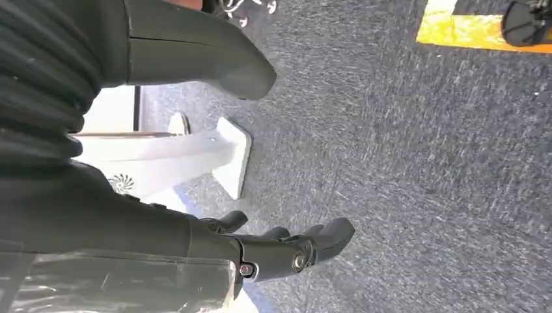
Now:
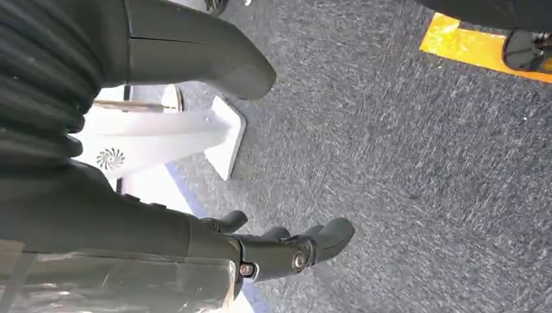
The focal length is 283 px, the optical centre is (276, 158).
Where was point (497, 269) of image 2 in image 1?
[533, 259]
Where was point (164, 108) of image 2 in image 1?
[171, 135]
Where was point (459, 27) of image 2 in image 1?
[454, 13]
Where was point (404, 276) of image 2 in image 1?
[431, 278]
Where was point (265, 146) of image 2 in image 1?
[273, 160]
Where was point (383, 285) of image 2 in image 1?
[409, 291]
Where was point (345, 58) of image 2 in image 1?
[343, 61]
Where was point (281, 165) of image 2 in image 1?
[290, 177]
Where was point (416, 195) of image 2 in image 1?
[432, 189]
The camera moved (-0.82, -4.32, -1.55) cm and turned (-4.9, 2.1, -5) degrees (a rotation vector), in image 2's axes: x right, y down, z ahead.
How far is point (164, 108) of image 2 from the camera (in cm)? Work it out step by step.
In image 1: (171, 135)
Lens distortion: small
With the camera's turn undone = (171, 135) rotated by (4.9, -2.1, 5) degrees = (161, 100)
Shift in y = 100 − 108 = -8 px, too small to triangulate
Depth ≈ 175.0 cm
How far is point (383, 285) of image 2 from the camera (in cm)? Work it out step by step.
In image 1: (409, 291)
Lens distortion: small
With the camera's turn undone = (409, 291) rotated by (4.9, -2.1, 5) degrees = (382, 271)
Shift in y = 271 − 285 = -14 px
Pixels from centre = 271 − 158 = 113 px
Depth = (focal length × move down − pixels from centre × move ahead) ÷ shift = (283 × (-4.32) − 113 × (-1.55)) ÷ (-14) = (-1222.56 − (-175.15)) ÷ (-14) = -1047.41 ÷ (-14) = 74.8 cm
